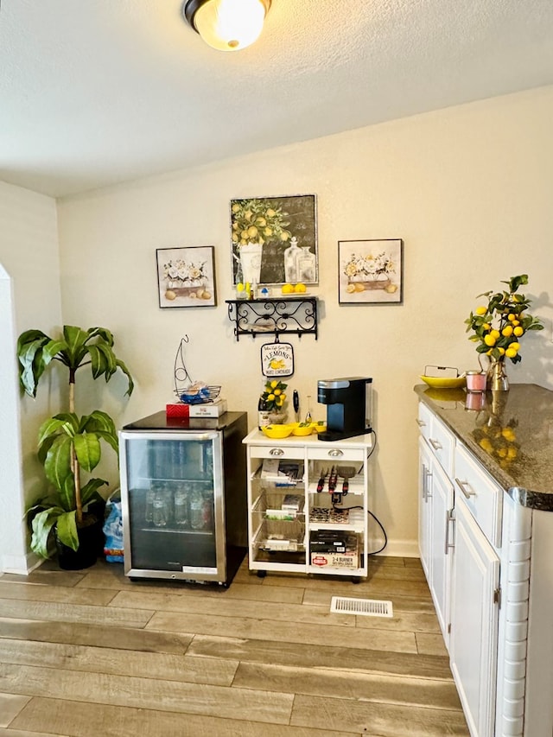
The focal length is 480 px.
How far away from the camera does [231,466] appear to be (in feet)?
8.93

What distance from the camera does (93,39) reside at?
158 centimetres

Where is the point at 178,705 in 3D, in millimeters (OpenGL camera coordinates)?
(-365, -1254, -1801)

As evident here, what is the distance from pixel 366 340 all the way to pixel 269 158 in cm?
124

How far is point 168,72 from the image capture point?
1.86 meters

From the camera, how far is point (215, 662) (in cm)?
203

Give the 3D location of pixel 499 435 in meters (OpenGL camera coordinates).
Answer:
(0.73, -0.22, -1.58)

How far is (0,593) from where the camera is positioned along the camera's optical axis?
103 inches

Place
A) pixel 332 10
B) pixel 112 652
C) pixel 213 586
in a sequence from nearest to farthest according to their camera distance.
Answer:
1. pixel 332 10
2. pixel 112 652
3. pixel 213 586

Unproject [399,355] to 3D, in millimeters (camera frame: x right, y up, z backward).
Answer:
(727, 77, -2857)

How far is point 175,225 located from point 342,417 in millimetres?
1578

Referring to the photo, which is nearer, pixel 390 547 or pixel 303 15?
pixel 303 15

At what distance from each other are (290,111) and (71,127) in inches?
41.0

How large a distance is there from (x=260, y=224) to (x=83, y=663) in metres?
2.41

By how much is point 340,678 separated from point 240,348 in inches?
71.3

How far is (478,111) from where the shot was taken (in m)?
2.68

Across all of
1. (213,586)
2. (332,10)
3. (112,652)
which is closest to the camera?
(332,10)

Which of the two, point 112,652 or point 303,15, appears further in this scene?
point 112,652

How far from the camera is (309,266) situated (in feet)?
9.42

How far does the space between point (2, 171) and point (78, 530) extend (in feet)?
6.67

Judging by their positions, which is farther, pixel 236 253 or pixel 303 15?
pixel 236 253

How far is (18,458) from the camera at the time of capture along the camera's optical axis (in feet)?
9.19

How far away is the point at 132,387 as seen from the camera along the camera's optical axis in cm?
306
